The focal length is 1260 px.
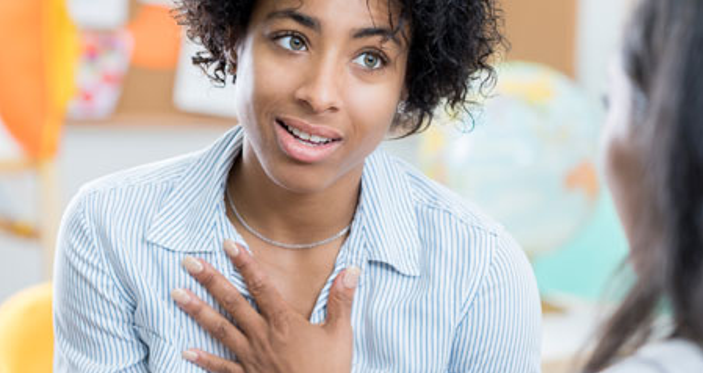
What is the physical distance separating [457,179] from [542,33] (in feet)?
4.02

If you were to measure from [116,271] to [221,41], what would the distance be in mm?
254

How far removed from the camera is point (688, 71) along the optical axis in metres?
0.65

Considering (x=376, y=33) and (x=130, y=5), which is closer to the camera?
(x=376, y=33)

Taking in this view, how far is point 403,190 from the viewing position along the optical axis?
128 centimetres

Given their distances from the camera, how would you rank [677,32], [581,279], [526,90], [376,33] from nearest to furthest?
[677,32], [376,33], [526,90], [581,279]

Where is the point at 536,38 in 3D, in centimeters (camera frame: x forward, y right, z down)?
(371, 55, -44)

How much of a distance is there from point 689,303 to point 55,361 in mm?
779

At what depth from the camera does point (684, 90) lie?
2.13 feet

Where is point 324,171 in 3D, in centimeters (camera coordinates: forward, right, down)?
(117, -2, -1)

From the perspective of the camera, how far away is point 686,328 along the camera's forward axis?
0.69m

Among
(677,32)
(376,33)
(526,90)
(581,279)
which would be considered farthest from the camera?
(581,279)

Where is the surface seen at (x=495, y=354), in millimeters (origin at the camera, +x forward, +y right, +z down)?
(1221, 140, 163)

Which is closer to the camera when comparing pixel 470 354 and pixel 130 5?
pixel 470 354

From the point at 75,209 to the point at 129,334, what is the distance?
0.13 m

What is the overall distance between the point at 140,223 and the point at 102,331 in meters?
0.11

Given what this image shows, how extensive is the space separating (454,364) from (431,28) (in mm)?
328

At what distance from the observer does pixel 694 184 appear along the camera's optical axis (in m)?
0.65

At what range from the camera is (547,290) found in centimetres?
320

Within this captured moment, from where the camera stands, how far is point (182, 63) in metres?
3.39

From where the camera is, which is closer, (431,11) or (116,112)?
(431,11)

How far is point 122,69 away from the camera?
11.0 feet

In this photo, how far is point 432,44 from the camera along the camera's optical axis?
123cm
